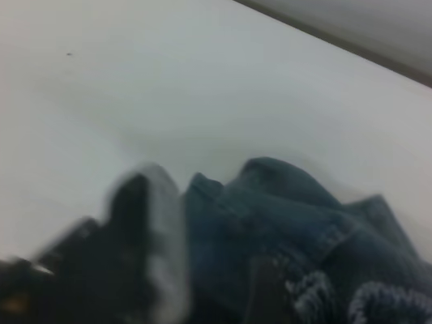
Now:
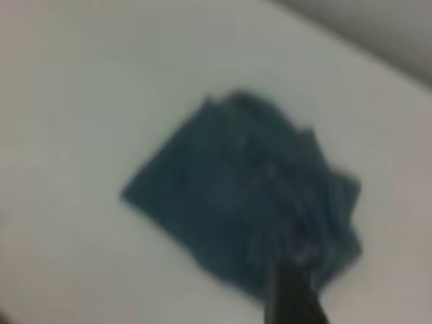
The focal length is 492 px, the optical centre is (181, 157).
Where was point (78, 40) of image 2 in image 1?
[53, 128]
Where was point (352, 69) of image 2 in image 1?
[418, 131]
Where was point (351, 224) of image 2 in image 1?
out of view
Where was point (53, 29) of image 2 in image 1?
[28, 118]
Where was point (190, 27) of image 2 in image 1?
[182, 94]
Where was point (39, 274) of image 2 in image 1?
out of view
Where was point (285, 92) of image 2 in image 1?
[312, 178]
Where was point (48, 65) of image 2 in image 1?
[20, 164]
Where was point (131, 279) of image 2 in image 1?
out of view
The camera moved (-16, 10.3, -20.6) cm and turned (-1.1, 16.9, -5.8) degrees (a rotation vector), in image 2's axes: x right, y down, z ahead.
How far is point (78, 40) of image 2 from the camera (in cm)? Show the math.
Same point in image 1: (53, 128)
Lens distortion: small
Without the rotation = (53, 128) rotated by (1.1, -16.9, 5.8) degrees = (-116, 91)
Parallax in x = -116 - 78 = -194 px
Pixels from centre = -116 - 181 = -297 px
Depth = (focal length * move right - pixels from centre * move ahead) / parallax = (492 * (-16) - (-297) * (-20.6)) / (-194) = (-7872 - 6118.2) / (-194) = -13990.2 / (-194) = 72.1 cm
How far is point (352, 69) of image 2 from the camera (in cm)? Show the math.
Same point in image 1: (418, 131)
Lens distortion: small
Without the rotation = (418, 131) rotated by (1.1, -16.9, 5.8) degrees = (259, 139)
Parallax in x = 259 - 352 = -93 px
Pixels from centre = 259 - 181 = 78 px
Depth = (focal length * move right - pixels from centre * move ahead) / parallax = (492 * (-16) - 78 * (-20.6)) / (-93) = (-7872 - (-1606.8)) / (-93) = -6265.2 / (-93) = 67.4 cm
